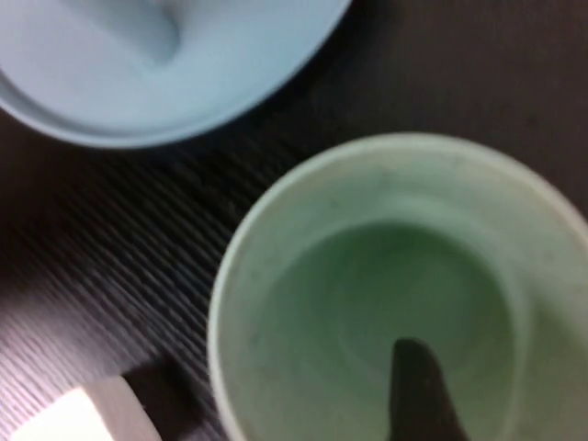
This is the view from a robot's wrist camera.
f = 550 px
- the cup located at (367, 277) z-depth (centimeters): 16.8
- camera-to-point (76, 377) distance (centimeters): 22.3
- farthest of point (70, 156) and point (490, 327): point (70, 156)
